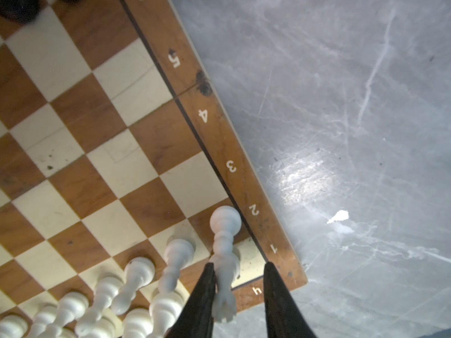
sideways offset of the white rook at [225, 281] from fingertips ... 0.6 cm left
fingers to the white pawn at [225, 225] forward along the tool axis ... 0.9 cm
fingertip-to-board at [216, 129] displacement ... 1.0 cm left; 6.2 cm up; 2.4 cm forward
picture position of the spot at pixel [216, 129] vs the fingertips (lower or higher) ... higher
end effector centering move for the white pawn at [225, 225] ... 0.6 cm left; 2.2 cm up
